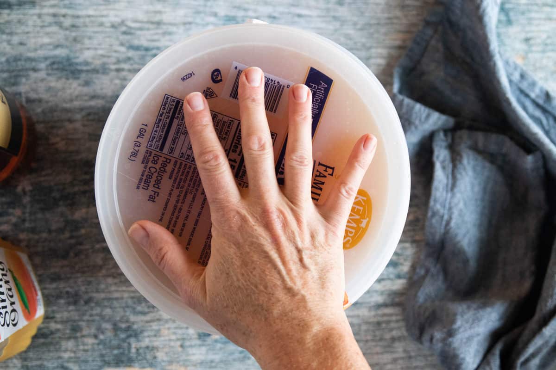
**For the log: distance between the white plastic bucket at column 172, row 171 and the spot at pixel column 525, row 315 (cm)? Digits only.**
29.7

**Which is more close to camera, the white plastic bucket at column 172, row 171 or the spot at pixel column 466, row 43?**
white plastic bucket at column 172, row 171

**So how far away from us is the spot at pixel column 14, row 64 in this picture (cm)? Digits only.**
47.3

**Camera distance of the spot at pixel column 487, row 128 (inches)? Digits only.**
19.0

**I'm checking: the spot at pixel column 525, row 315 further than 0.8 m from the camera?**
No

